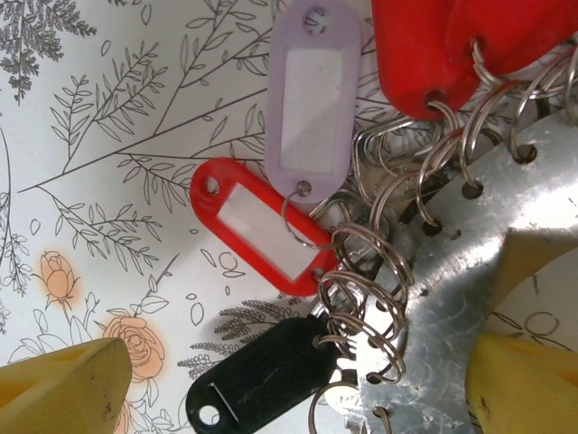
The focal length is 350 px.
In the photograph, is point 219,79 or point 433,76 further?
point 219,79

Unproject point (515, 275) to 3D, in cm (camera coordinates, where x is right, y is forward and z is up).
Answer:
(4.8, 7.5, -1.3)

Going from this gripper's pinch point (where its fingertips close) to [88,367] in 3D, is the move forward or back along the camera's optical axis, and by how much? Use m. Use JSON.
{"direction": "back", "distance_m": 0.018}

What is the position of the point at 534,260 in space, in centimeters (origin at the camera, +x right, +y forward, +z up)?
(5.1, 7.3, -0.9)

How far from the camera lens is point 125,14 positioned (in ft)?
0.319

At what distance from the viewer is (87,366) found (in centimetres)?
7.5

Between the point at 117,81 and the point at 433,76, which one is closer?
the point at 433,76

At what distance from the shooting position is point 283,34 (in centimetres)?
8.6

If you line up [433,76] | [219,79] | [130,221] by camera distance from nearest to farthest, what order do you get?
[433,76]
[219,79]
[130,221]

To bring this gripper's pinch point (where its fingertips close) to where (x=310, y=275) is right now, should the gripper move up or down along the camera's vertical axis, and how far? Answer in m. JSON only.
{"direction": "up", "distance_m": 0.019}

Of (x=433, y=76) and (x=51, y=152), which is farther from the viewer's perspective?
(x=51, y=152)

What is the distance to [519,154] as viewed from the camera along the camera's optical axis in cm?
7.0

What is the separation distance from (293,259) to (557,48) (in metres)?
0.077

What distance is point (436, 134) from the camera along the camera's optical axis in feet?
0.268

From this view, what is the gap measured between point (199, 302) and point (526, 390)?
3.52 inches

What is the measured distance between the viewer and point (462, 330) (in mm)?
82

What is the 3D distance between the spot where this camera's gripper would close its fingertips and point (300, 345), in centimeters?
0.4

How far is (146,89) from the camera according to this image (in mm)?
101

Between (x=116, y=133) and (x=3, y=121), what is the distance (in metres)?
0.048

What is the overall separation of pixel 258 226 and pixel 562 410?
7.6 cm

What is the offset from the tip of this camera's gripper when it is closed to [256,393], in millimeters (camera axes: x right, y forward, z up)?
(-11, 4, -13)

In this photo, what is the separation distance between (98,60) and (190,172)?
43 mm

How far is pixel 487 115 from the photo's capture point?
2.84 inches

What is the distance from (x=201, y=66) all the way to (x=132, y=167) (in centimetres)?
3.9

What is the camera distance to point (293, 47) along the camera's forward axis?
0.283ft

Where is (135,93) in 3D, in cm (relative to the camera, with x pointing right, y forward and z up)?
(-4.6, 10.3, 3.6)

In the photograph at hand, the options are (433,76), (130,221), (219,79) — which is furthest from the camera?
(130,221)
